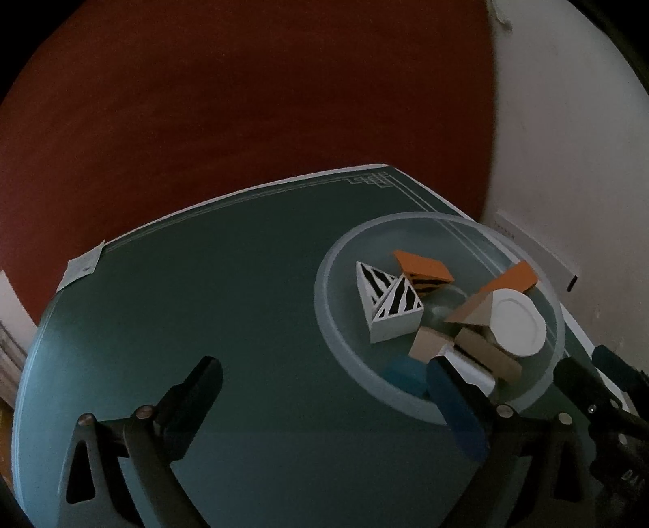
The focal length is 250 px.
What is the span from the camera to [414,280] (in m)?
0.186

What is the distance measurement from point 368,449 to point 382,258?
159mm

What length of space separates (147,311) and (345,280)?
0.702 feet

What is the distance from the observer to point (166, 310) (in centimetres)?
22.1

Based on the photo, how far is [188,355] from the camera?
17.9cm

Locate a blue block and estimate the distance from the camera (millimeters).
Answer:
(406, 374), 140 millimeters

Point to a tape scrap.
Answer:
[83,268]

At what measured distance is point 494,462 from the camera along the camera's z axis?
0.041 meters

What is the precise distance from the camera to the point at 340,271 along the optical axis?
200 millimetres

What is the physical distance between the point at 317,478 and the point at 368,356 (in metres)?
0.090

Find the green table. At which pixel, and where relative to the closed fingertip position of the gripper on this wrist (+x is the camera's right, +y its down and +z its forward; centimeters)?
[227,284], offset (-9.9, -3.0, 10.9)

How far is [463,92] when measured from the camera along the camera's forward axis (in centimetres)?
46.9

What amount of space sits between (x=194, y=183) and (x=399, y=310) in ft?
1.477

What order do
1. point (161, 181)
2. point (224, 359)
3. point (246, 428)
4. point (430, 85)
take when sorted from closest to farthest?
1. point (246, 428)
2. point (224, 359)
3. point (161, 181)
4. point (430, 85)

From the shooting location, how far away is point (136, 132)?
0.996 feet

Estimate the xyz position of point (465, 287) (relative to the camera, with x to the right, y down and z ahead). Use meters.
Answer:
(0.128, 0.006, 0.204)

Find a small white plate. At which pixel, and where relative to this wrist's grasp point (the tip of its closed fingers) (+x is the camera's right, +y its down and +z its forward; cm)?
(517,323), offset (14.2, -0.3, 1.2)

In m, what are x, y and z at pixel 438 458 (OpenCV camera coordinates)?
(0.066, 0.105, 0.109)

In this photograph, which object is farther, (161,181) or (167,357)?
(161,181)

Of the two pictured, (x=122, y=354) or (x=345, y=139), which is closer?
(x=122, y=354)

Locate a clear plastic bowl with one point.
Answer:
[440, 228]

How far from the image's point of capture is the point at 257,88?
0.353 meters
